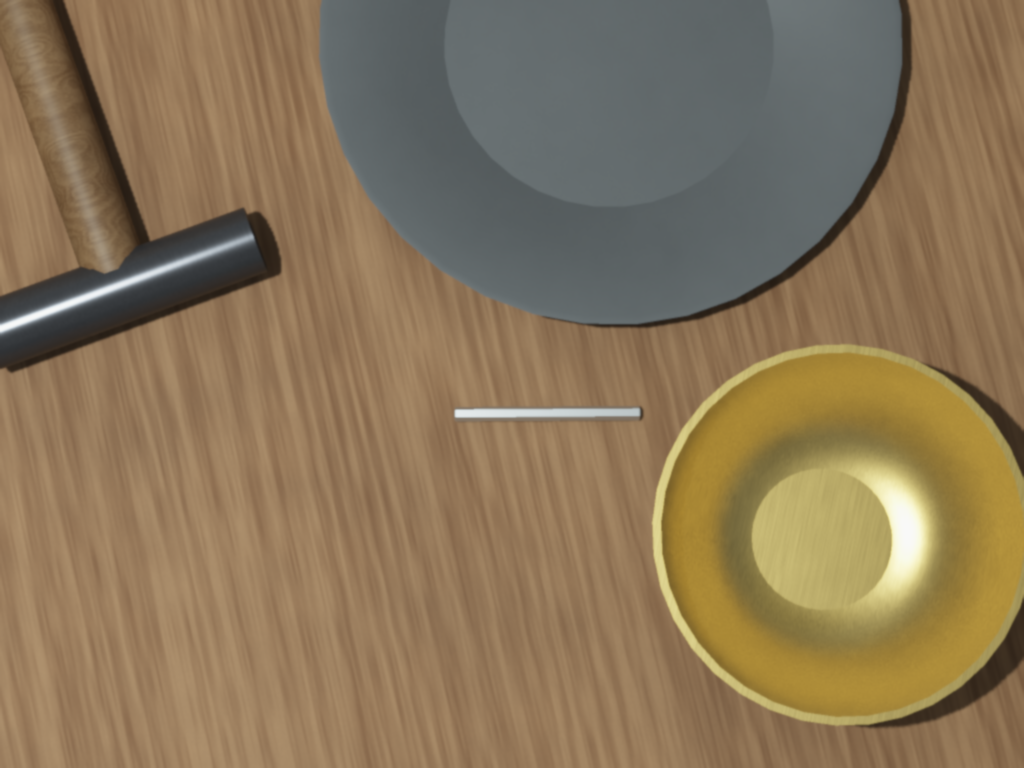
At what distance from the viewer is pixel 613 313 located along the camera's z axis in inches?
31.99

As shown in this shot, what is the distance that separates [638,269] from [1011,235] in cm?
15.0

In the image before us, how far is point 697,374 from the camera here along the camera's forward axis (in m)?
0.827

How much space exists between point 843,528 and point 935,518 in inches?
1.38

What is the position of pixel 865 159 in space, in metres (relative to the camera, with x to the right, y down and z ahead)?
(0.137, -0.087, 0.821)

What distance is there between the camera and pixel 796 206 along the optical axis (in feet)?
2.693

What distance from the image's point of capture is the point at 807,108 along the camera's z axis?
83.0 cm

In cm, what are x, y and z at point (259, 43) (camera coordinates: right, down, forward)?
(-10.0, -13.5, 84.1)

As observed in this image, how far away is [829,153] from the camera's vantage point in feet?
2.703

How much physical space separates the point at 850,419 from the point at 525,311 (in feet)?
0.435

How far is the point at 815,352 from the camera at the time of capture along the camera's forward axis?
2.544ft

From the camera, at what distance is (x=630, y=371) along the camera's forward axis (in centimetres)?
82.7

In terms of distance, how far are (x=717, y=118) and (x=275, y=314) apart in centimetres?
19.0

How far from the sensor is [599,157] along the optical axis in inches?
32.78

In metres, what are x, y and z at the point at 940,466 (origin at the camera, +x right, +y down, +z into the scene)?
(0.163, 0.031, 0.805)

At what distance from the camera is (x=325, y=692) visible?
811mm

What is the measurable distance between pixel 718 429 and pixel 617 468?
0.156 feet

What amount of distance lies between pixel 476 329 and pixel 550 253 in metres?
0.042
